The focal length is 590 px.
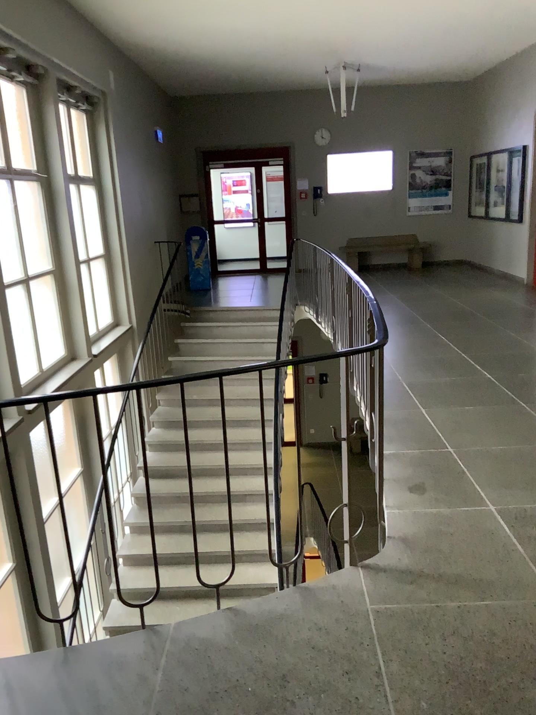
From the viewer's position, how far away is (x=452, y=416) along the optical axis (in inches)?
157

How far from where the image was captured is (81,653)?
2.01m

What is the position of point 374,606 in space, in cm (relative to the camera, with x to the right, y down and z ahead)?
(39, 94, 218)

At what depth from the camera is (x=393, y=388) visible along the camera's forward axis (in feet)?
15.0

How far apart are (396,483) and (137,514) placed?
5.02 ft

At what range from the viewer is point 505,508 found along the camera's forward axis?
280cm

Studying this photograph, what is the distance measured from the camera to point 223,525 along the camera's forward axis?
86.5 inches

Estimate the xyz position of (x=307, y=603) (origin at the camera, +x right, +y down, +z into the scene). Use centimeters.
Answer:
(15, 95, 221)

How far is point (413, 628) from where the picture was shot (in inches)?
81.1

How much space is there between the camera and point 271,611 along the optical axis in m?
2.18

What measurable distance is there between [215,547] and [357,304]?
88.3 inches

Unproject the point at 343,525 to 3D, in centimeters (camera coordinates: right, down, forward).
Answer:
(32, 73, 245)

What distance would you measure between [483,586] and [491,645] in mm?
308

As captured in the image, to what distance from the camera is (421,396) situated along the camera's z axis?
437cm

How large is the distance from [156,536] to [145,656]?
1.26 ft

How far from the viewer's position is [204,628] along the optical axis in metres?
2.09
